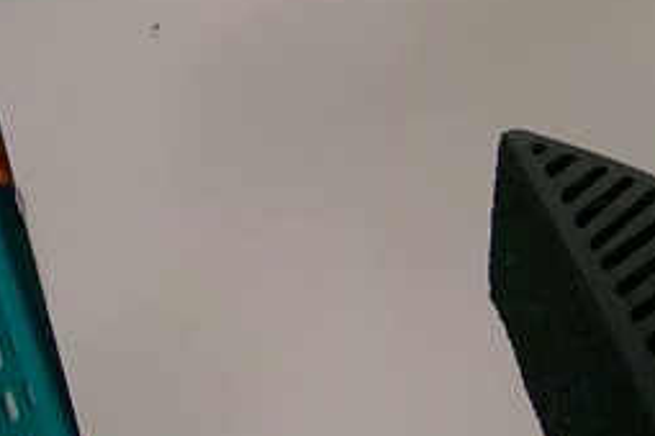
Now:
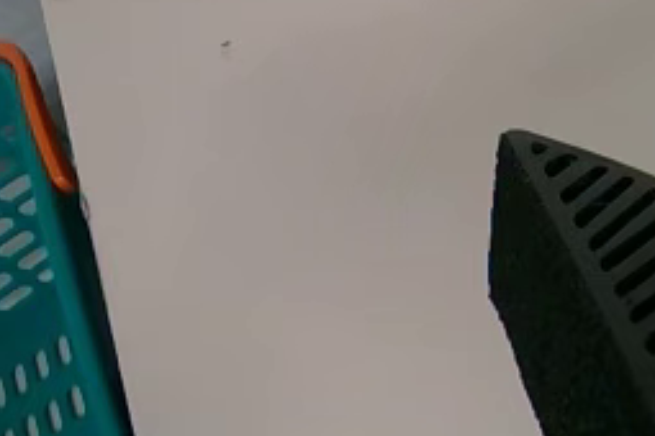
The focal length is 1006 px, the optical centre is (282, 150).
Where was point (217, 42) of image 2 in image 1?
[147, 25]
